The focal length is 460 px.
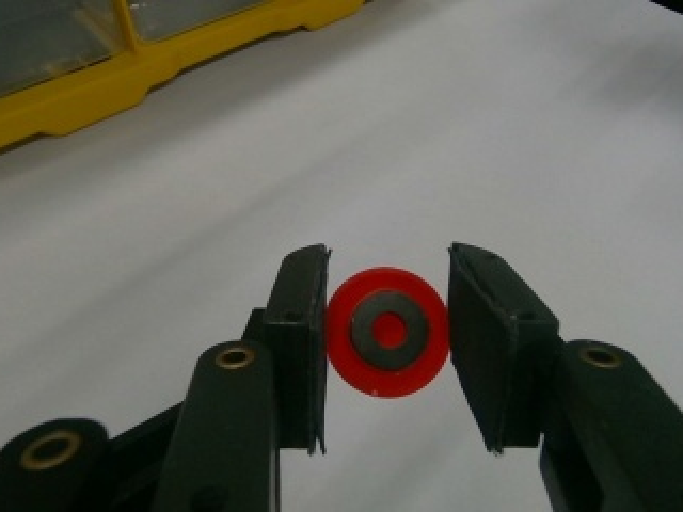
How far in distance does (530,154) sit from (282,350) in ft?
0.85

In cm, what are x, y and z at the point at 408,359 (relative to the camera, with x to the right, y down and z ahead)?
(1.3, 2.0, 8.8)

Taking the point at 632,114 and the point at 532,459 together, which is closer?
the point at 532,459

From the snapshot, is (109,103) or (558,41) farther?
(558,41)

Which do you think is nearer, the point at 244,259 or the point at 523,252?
the point at 244,259

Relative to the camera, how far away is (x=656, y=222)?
10.38 inches

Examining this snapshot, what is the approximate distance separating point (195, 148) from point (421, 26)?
216 millimetres

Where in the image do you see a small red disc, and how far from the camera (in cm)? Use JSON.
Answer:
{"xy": [389, 331], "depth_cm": 8.9}

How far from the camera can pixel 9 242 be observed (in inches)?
8.38

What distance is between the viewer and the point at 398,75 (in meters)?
0.32

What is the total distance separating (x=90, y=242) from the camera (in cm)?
21.8

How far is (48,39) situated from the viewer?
0.762ft

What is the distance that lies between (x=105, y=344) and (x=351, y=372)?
0.14 metres

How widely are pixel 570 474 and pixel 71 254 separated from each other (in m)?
0.22

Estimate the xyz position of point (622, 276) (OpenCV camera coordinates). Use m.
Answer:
(0.145, 0.011, 0.239)

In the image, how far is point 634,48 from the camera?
1.239 feet

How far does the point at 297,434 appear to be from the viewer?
0.08 meters

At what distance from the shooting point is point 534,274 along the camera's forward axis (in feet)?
0.77
